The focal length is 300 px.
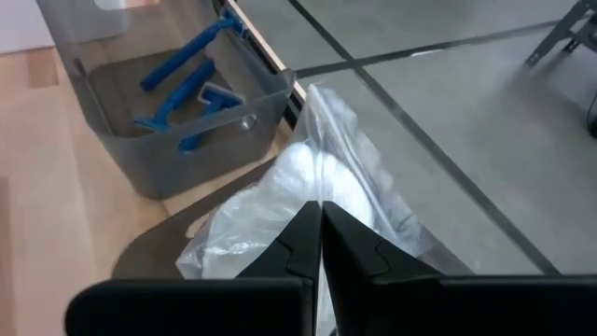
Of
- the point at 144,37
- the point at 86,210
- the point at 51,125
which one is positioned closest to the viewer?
the point at 86,210

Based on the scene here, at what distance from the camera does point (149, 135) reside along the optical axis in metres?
0.17

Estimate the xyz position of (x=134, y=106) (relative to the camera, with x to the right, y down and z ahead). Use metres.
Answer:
(-0.152, -0.055, 0.283)

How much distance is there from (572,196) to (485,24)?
171.2 cm

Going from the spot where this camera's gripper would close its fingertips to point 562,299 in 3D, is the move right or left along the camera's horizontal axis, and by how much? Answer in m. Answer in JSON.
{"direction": "right", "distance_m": 0.020}

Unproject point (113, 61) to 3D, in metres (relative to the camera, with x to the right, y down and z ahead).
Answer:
(-0.193, -0.110, 0.316)

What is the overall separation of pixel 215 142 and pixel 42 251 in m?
0.14

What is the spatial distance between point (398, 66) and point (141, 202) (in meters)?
2.00

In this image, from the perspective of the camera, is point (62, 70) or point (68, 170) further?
point (62, 70)

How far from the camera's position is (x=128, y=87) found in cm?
29.7

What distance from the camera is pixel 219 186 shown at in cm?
25.2

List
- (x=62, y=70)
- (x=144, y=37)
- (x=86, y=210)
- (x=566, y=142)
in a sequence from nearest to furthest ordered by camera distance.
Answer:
(x=86, y=210) → (x=62, y=70) → (x=144, y=37) → (x=566, y=142)

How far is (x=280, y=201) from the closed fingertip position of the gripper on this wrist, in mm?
44

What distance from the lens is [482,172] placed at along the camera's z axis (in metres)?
1.51

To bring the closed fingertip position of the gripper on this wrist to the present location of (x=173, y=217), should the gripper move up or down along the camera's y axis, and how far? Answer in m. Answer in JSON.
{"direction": "down", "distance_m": 0.021}

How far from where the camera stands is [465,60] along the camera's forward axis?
7.060 ft

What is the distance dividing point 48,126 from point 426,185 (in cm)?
140.0

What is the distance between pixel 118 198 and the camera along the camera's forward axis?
0.23 metres

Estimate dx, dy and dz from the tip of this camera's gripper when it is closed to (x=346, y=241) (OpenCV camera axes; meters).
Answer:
(0.002, 0.000, -0.034)

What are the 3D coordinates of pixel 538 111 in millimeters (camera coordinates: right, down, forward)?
(1549, -347, 1923)

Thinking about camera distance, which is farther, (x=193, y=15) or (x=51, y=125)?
(x=193, y=15)

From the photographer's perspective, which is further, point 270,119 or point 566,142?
point 566,142

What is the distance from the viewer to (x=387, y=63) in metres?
1.96

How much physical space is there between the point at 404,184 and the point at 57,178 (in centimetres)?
132.5

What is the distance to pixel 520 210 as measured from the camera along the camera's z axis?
4.624ft

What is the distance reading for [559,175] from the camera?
5.252 feet

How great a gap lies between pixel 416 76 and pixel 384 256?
2090mm
